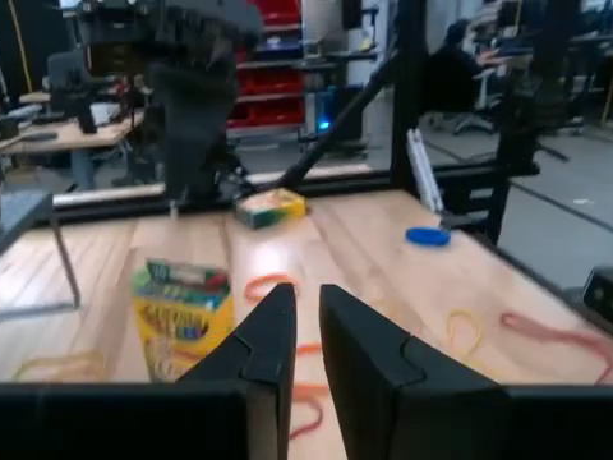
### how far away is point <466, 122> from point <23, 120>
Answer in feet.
They're about 12.3 ft apart.

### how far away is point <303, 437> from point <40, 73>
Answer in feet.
They're about 15.2 ft apart.

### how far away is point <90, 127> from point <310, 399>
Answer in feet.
They're about 6.0 ft apart.

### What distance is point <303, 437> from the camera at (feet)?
Its depth is about 1.0 ft.

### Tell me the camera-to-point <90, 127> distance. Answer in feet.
I'd say 5.8 ft.

